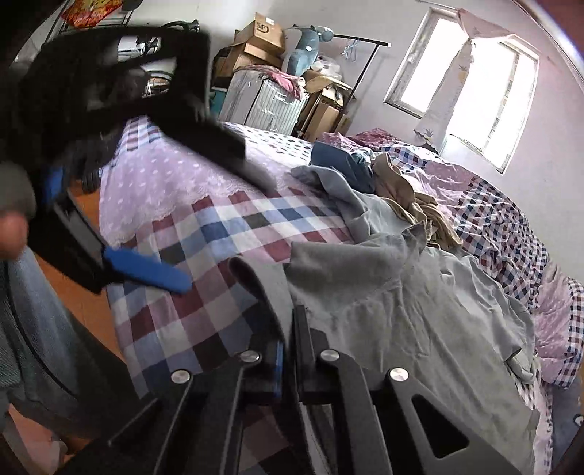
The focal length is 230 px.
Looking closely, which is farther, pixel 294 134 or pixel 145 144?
pixel 294 134

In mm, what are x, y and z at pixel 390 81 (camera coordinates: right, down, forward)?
(738, -1241, 1133)

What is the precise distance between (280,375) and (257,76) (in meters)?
1.31

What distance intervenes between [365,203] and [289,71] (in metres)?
1.36

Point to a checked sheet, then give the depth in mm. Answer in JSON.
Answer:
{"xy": [226, 234], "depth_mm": 208}

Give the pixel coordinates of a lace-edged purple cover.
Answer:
(146, 175)

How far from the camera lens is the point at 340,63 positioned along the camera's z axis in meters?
1.27

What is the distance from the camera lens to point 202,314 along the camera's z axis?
6.36 inches

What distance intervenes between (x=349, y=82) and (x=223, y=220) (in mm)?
1747

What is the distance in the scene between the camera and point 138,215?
214 millimetres

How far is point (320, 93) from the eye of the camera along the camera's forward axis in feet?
3.88

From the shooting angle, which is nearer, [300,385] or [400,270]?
[300,385]

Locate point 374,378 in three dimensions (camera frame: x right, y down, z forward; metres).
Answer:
(0.031, 0.044, 0.067)

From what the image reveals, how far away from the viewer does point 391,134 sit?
113.2 cm

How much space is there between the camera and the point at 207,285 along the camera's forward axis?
0.17 meters

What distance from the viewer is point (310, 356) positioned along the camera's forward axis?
82mm

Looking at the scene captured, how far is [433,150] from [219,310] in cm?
138.3

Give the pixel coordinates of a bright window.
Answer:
(471, 91)

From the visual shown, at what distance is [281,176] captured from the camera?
34.2 centimetres

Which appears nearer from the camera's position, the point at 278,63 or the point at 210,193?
the point at 210,193
